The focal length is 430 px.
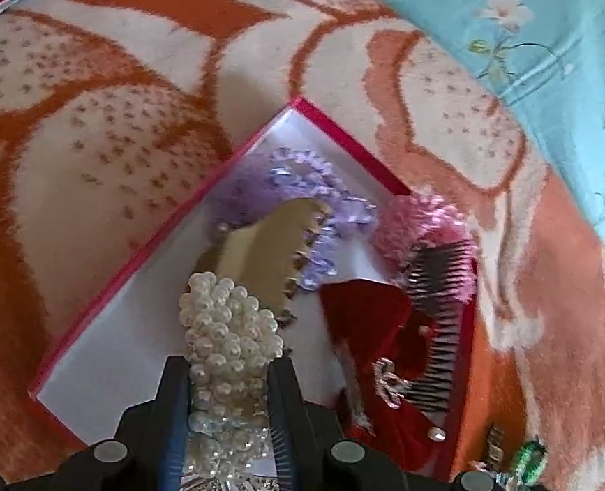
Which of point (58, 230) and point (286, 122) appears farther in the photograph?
point (286, 122)

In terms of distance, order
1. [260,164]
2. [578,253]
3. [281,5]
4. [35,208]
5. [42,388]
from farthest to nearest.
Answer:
1. [578,253]
2. [281,5]
3. [260,164]
4. [35,208]
5. [42,388]

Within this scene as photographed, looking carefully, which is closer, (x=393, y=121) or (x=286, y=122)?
(x=286, y=122)

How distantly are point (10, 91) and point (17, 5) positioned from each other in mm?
105

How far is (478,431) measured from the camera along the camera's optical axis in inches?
12.48

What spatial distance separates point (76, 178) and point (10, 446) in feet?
0.461

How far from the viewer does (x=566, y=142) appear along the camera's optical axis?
0.539m

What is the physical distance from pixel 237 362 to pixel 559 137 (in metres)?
0.610

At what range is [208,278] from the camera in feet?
0.437

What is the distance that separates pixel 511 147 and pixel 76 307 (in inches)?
20.99

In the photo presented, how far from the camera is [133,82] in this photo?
26.4 cm

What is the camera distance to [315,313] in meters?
0.250

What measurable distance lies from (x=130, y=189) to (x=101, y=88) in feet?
0.273

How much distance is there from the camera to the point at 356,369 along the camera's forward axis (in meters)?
0.224

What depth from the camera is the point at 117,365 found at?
0.526 ft

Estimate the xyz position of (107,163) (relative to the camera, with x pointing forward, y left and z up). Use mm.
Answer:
(220, 108, 47)

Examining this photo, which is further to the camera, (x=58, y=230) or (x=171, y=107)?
(x=171, y=107)

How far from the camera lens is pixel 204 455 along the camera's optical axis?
0.363ft

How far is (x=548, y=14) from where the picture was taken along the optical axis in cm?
43.5

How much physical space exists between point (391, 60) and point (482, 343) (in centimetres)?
32.7

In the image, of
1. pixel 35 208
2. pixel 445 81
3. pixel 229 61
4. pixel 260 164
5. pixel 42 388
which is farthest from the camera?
pixel 445 81

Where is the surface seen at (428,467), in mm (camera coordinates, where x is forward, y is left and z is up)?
(230, -82, -132)

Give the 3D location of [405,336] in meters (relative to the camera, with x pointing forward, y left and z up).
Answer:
(0.249, -0.063, -0.053)
